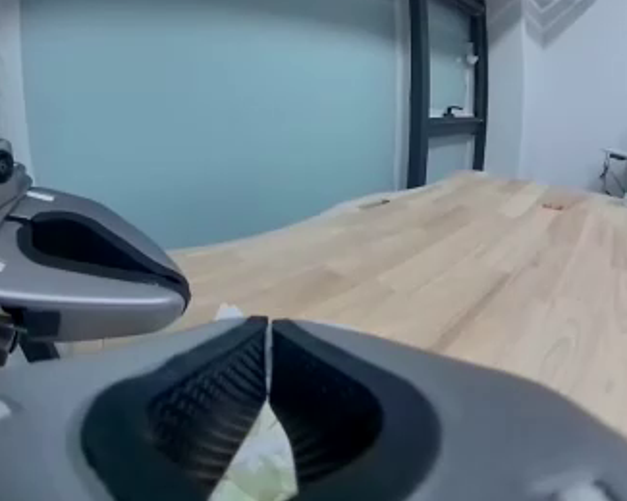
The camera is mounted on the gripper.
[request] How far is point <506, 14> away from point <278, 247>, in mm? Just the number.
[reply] 2237
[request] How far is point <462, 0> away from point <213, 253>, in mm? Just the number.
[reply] 2025
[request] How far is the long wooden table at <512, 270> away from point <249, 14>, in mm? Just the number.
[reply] 984
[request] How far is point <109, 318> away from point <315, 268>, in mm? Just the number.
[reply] 394
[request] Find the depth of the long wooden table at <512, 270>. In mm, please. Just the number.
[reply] 476
